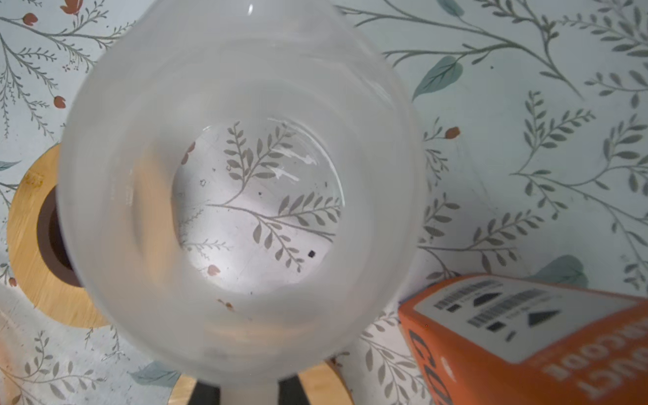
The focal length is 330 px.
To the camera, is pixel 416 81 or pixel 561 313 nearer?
pixel 561 313

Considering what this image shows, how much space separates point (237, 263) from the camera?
0.19m

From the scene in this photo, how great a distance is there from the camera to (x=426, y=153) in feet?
0.68

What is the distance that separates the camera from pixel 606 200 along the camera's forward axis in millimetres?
214

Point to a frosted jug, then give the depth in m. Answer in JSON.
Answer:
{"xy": [238, 162], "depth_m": 0.196}

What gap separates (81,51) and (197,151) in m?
0.10

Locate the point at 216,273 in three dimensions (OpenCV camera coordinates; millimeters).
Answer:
(-65, 40, 191)

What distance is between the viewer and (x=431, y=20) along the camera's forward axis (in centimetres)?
21.1

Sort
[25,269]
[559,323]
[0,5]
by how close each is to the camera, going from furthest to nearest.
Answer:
1. [0,5]
2. [25,269]
3. [559,323]

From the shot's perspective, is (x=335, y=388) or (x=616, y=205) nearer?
(x=335, y=388)

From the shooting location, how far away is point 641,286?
0.697 ft

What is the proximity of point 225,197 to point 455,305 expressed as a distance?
0.422 ft

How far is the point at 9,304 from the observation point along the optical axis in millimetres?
177

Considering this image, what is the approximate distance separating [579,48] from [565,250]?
4.12 inches

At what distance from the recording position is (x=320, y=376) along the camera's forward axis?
0.545 feet

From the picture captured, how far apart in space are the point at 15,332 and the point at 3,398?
0.128 ft

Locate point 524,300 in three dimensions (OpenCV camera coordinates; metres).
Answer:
(0.073, 0.035, 0.147)

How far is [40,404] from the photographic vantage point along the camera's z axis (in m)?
0.18
